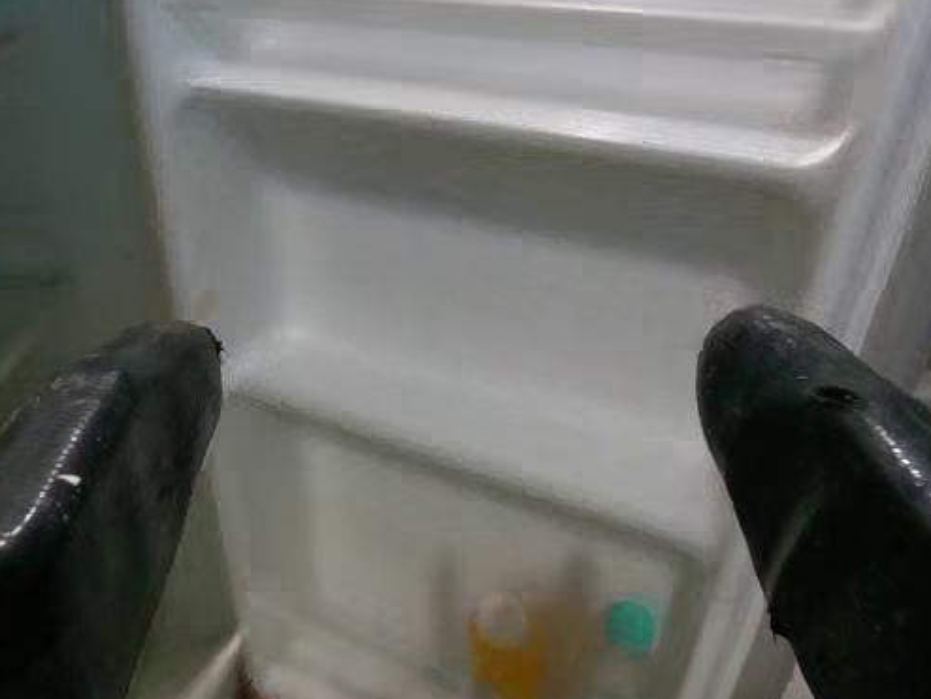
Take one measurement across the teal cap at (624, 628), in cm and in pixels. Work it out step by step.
True span ≈ 3.0 cm
Opposite edges: (605, 628), (654, 628)
Span in pixels = 654 − 605 = 49 px
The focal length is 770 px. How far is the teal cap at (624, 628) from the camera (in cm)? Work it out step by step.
Depth = focal length × true span / span in pixels = 770 × 3.0 / 49 = 47.1 cm
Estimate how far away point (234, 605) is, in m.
0.569
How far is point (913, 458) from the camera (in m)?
0.066
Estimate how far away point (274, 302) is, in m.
0.514
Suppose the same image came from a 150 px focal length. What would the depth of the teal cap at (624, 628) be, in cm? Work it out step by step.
Depth = focal length × true span / span in pixels = 150 × 3.0 / 49 = 9.2 cm
